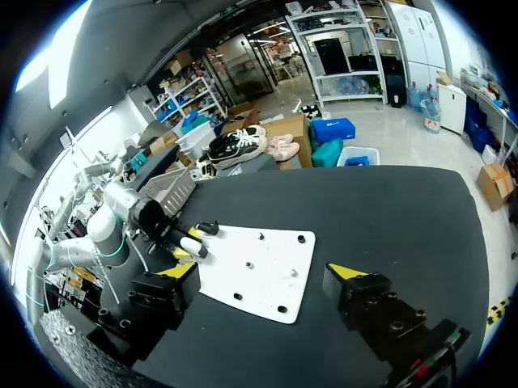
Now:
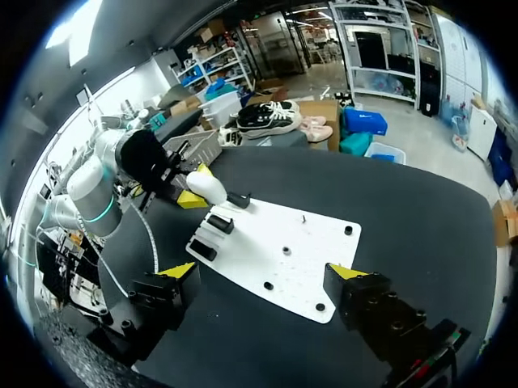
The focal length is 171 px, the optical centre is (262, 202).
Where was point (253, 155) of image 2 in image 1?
[221, 186]
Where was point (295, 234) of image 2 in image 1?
[256, 249]
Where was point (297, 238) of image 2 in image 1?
[258, 253]
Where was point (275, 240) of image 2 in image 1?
[240, 257]
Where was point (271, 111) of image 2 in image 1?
[237, 139]
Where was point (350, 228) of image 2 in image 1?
[302, 237]
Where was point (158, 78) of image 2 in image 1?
[135, 116]
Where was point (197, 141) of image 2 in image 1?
[173, 180]
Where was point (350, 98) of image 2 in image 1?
[316, 109]
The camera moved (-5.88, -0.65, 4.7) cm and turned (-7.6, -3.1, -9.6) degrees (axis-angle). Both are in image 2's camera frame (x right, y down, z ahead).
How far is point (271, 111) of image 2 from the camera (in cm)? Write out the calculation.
Same point in image 1: (237, 139)
Lens distortion: too large to triangulate
Depth by eye ≈ 69.9 cm
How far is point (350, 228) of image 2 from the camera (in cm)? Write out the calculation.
Same point in image 1: (302, 237)
Lens distortion: too large to triangulate
Depth by eye ≈ 23.3 cm
